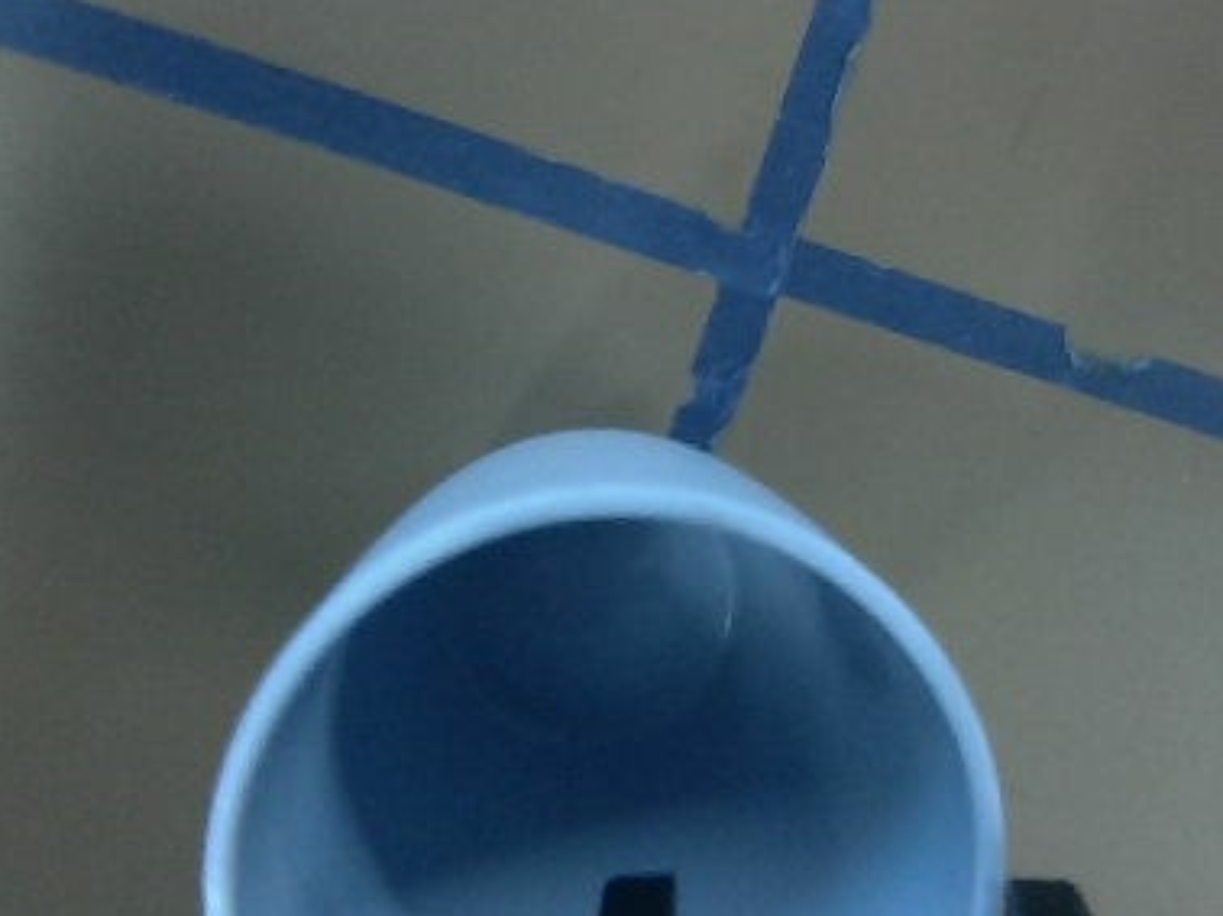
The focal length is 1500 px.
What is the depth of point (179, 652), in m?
0.243
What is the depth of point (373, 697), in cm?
21.5
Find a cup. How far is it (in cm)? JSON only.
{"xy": [600, 665], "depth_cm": 24.7}
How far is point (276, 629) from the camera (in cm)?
24.5
